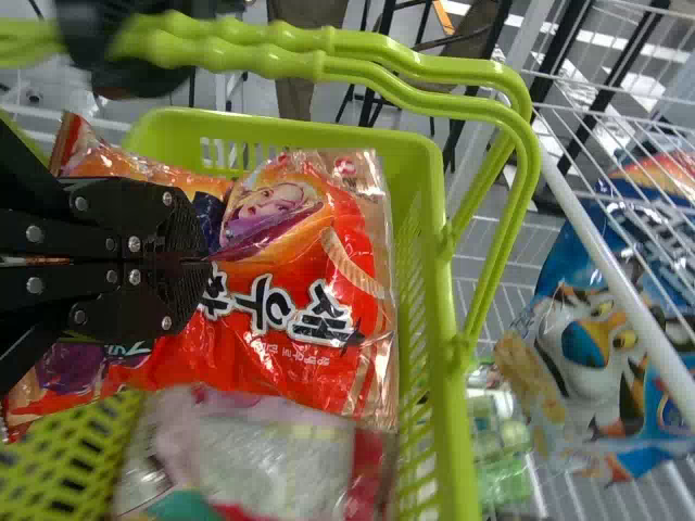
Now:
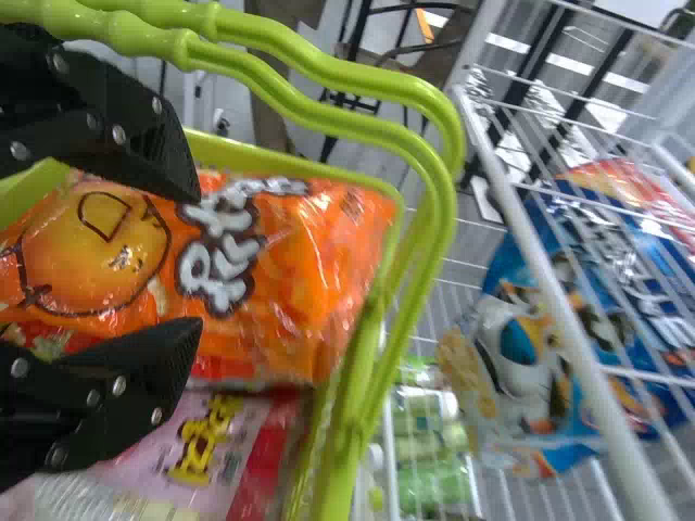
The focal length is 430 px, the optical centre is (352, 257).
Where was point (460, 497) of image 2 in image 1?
[524, 497]
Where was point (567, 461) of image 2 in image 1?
[642, 465]
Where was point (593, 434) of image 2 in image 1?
[670, 439]
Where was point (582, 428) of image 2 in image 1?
[657, 432]
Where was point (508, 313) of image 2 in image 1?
[569, 315]
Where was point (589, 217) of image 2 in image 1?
[649, 216]
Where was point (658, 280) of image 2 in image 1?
out of view
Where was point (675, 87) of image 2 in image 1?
out of view
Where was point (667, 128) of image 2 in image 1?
out of view
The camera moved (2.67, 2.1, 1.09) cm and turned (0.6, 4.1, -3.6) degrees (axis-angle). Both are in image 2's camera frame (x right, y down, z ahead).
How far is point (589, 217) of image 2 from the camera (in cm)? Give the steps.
Same point in image 1: (649, 216)
Lens distortion: small
Without the rotation = (649, 216) rotated by (-0.6, -4.1, 3.6) degrees = (607, 239)
Parallax in y = 239 - 217 = 22 px
Pixels from centre = 239 - 257 = -18 px
Depth = (focal length * move down - pixels from centre * move ahead) / parallax = (430 * 2.1 - (-18) * 1.09) / 22 = (903 - (-19.62)) / 22 = 922.62 / 22 = 41.9 cm
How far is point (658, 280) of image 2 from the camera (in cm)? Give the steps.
Same point in image 1: out of view, so can't triangulate
Estimated depth: about 36.5 cm
